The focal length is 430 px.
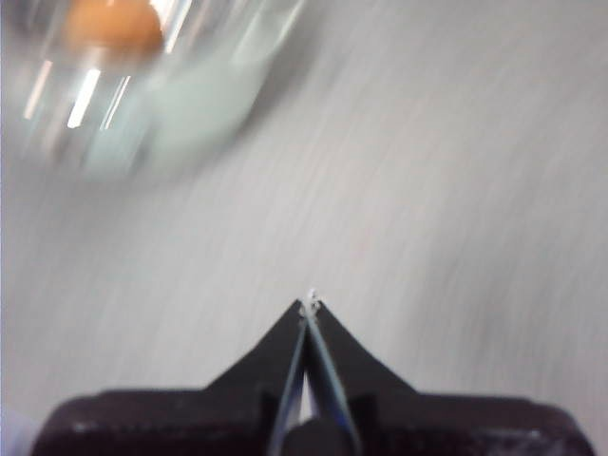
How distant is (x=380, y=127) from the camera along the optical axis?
1.618 ft

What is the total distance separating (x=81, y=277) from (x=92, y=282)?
0.012 meters

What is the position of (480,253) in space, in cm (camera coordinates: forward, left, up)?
(43.5, -17.1, -2.7)

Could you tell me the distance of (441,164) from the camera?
18.79 inches

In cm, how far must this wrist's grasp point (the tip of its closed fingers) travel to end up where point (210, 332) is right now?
27.3

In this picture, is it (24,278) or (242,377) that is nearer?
(242,377)

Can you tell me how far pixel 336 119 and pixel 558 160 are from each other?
25.7 centimetres

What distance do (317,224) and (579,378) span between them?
0.279 m

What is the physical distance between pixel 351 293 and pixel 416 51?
1.090ft

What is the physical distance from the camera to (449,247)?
435 millimetres

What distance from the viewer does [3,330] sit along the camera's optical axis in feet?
1.204

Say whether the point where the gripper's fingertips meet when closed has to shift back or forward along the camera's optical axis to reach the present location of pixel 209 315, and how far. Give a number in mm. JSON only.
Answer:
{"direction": "forward", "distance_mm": 254}

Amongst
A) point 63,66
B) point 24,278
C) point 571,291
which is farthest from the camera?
point 571,291

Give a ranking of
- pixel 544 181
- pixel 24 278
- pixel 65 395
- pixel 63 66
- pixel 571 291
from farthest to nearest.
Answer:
pixel 544 181, pixel 571 291, pixel 24 278, pixel 65 395, pixel 63 66

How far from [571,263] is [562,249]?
0.053 ft

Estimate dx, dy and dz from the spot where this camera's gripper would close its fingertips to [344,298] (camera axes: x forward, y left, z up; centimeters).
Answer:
(27.1, -3.1, -4.2)

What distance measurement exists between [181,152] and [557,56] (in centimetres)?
49.6

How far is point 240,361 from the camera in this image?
0.296 feet

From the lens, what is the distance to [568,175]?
0.484 meters

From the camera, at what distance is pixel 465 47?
556 mm

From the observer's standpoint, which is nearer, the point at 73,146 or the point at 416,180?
the point at 73,146

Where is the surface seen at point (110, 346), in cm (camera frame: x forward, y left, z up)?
(37.0, 17.2, -10.3)

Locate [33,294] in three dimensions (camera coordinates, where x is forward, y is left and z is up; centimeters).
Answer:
(38.2, 24.6, -6.1)

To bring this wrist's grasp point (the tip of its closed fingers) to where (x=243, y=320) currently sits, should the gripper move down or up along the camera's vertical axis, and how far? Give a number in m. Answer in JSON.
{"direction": "down", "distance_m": 0.060}

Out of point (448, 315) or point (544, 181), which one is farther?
point (544, 181)

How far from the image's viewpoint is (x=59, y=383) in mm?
354

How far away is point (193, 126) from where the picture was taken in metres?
0.392
